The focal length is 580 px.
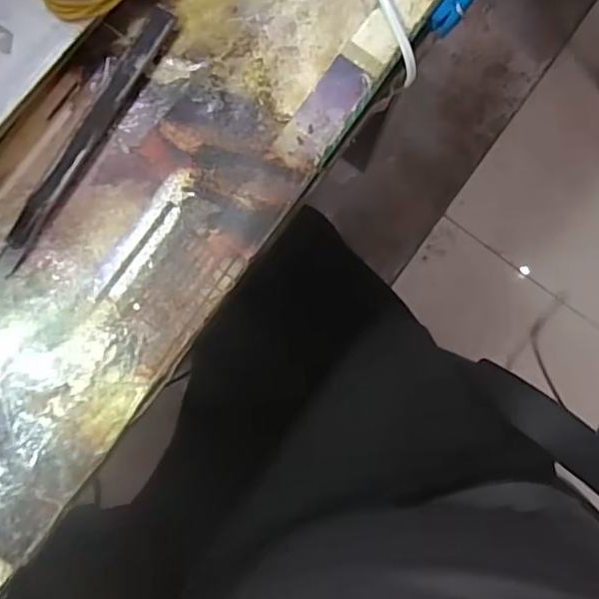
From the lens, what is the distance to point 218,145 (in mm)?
264

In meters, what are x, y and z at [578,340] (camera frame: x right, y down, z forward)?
(0.459, 0.063, 0.927)

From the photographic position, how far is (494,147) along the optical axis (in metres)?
0.989

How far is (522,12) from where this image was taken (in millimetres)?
1007

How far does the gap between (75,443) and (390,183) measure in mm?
836

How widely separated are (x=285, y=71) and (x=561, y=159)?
0.857m

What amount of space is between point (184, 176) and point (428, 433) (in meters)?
0.289

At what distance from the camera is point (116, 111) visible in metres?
0.260

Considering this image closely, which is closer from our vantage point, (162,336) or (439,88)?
(162,336)

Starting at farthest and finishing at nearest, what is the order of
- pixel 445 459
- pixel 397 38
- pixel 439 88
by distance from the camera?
pixel 439 88
pixel 445 459
pixel 397 38

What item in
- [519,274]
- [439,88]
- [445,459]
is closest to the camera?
[445,459]

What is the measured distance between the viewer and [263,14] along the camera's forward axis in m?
0.262

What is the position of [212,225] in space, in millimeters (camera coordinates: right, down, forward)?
(-39, -35, 264)

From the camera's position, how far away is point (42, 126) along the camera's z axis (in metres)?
0.264

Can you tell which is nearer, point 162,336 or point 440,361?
point 162,336

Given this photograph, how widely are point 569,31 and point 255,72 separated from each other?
100.9cm

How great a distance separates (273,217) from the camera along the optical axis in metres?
0.264

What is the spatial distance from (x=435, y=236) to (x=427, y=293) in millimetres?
102

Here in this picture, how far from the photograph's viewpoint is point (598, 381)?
36.99 inches

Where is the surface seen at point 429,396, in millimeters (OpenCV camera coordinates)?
(104, 74, 457)

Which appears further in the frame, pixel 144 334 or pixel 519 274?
pixel 519 274

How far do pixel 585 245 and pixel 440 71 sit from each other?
1.349 feet

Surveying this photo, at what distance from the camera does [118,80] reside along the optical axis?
0.259 metres
